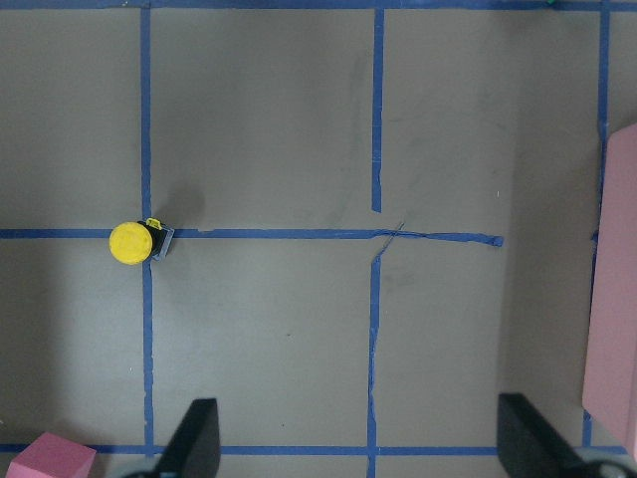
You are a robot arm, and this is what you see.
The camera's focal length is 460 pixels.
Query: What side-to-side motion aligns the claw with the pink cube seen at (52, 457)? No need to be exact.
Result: Compared with the fingertips, the pink cube seen at (52, 457) sits off to the side by 0.29 meters to the left.
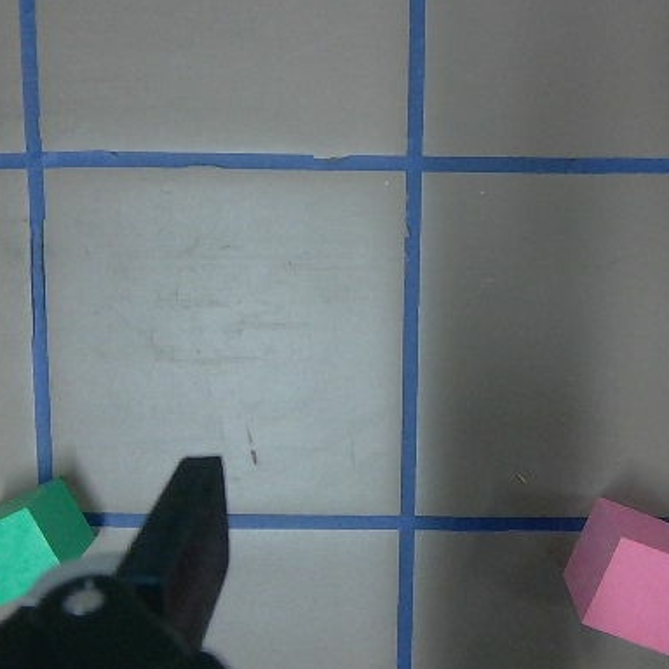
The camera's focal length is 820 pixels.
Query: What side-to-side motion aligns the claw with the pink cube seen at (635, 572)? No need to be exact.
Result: Compared with the fingertips, the pink cube seen at (635, 572) sits off to the side by 0.11 meters to the right.
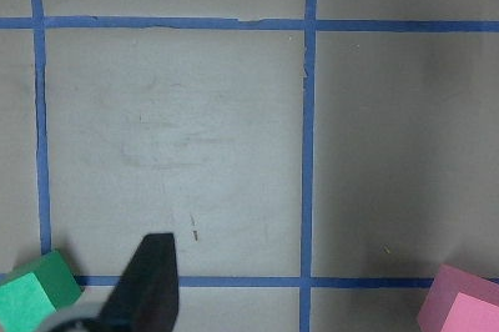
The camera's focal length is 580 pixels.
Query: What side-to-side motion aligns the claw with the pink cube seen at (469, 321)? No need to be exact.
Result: Compared with the fingertips, the pink cube seen at (469, 321) sits off to the side by 0.11 meters to the right.
